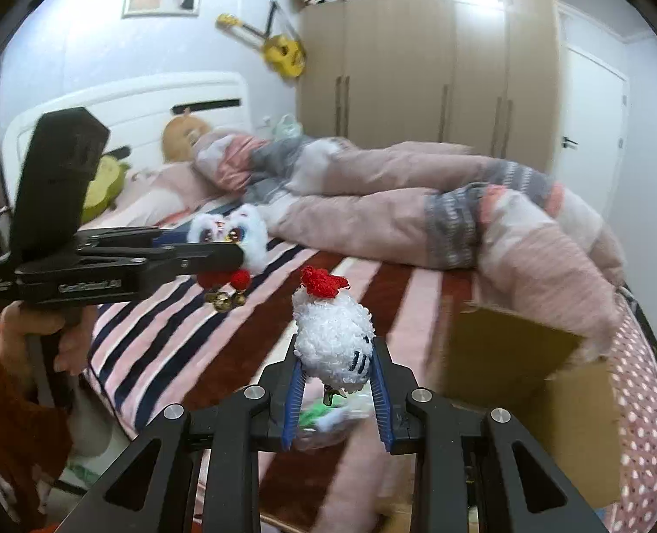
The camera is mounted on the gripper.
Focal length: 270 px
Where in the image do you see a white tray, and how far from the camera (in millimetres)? no white tray in this image
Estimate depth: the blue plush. no blue plush visible
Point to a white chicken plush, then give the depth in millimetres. (332, 340), 98 mm
